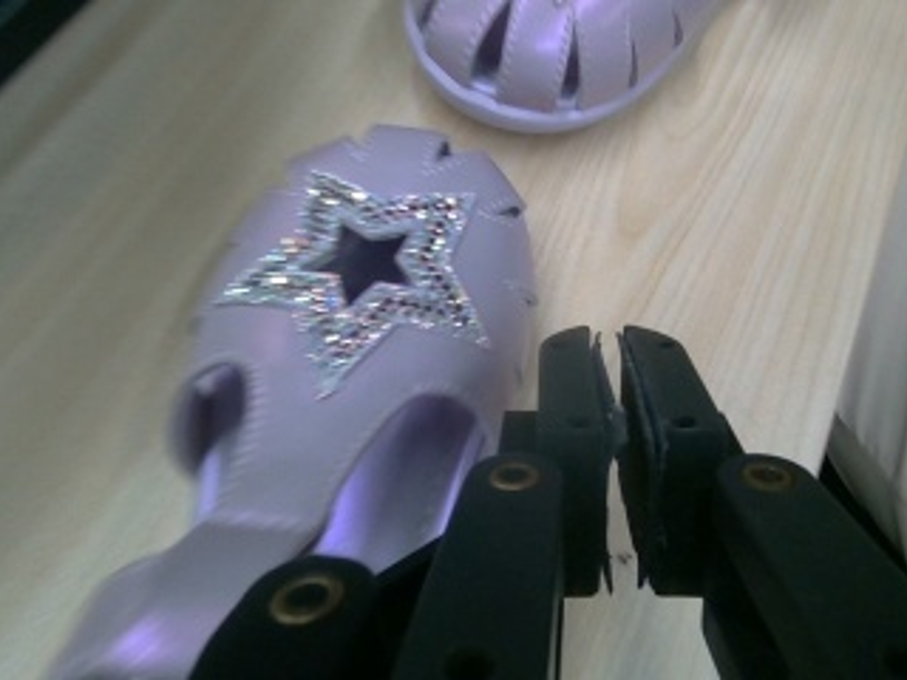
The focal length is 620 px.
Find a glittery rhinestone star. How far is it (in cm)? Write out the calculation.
Pixel: (352, 296)
Edge pixels: (221, 296), (452, 269)
Apparent size = √((452 - 221)² + (296 - 269)²) = 233 px
True size ≈ 4.0 cm
Distance = focal length · true size / apparent size = 620 · 4.0 / 233 = 10.6 cm
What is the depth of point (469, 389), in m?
0.110
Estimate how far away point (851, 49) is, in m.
0.211
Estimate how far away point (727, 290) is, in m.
0.177
